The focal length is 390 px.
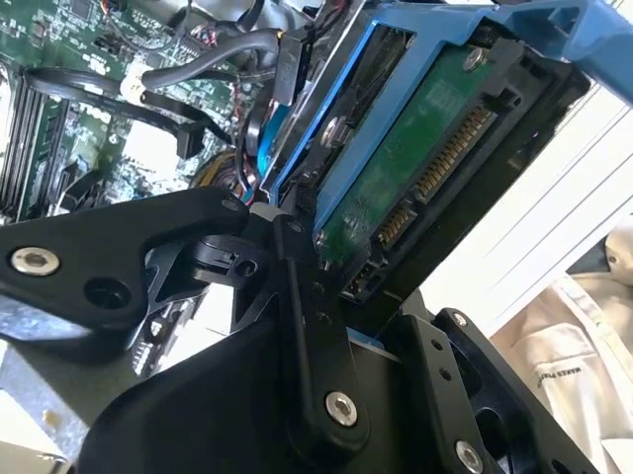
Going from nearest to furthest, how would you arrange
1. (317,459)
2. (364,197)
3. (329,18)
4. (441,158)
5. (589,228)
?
(317,459)
(441,158)
(364,197)
(329,18)
(589,228)

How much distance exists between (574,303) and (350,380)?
673 millimetres

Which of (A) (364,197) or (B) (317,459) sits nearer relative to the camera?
(B) (317,459)

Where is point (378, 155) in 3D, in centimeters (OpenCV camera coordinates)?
(1.9, -2.4, 11.5)

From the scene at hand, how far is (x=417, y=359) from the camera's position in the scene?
0.088m

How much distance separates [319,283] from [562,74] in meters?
0.066

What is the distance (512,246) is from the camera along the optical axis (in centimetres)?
42.8

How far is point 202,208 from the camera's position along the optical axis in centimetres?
9.7

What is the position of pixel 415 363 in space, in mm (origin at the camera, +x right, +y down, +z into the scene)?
(22, 29, 87)

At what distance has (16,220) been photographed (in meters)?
0.353

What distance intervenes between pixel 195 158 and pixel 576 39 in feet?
1.041

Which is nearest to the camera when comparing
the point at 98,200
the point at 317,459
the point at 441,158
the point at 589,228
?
the point at 317,459

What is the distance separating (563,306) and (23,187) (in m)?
0.729

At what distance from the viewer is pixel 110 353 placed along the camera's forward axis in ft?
0.213

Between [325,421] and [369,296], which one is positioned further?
[369,296]

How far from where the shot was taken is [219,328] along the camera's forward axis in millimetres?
261

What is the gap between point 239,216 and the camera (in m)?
0.103

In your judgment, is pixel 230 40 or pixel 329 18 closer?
pixel 230 40

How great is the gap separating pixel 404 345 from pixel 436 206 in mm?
35

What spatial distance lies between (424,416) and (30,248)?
0.250 ft

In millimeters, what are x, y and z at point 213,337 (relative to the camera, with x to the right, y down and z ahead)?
(-69, 69, 265)

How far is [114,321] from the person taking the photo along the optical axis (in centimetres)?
6.2

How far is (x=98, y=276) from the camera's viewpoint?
6.7 cm
